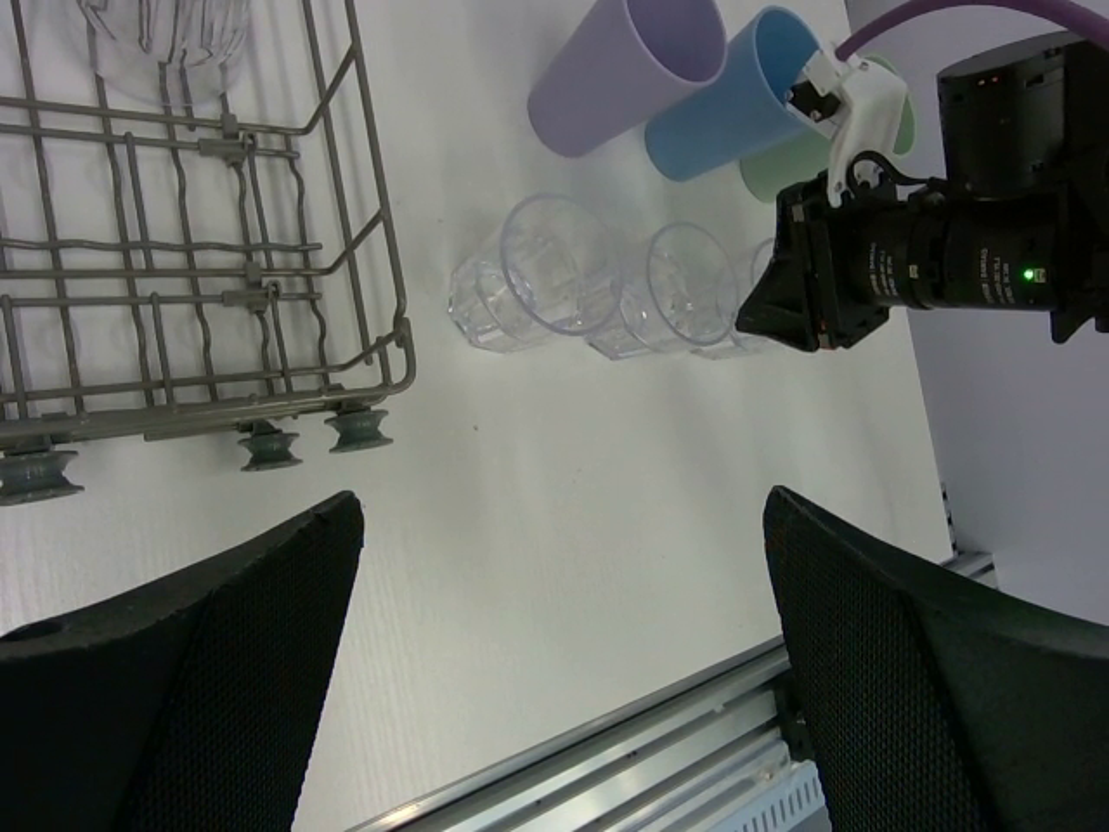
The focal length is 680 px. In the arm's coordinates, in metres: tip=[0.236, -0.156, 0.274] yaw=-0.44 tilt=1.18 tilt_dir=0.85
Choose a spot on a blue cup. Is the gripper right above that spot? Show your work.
Blue cup: pixel (737, 117)
Spot straight below the gripper: (288, 540)
Gap right in the picture ≈ 0.258 m
Gap up in the picture ≈ 0.297 m
Picture right, in the arm's axes = (cos(yaw), sin(yaw)) = (cos(-0.44), sin(-0.44)) = (0.905, -0.426)
Picture up, in the arm's axes = (-sin(yaw), cos(yaw)) = (0.426, 0.905)
Move = gap right × picture right + gap up × picture up = 0.258 × (0.905, -0.426) + 0.297 × (0.426, 0.905) = (0.360, 0.159) m
New position = tip + move = (0.236, -0.156) + (0.360, 0.159) = (0.596, 0.003) m
Distance to move = √(0.360² + 0.159²) = 0.394 m
Lined up (within 0.02 m)? 0.394 ≥ 0.02, so no
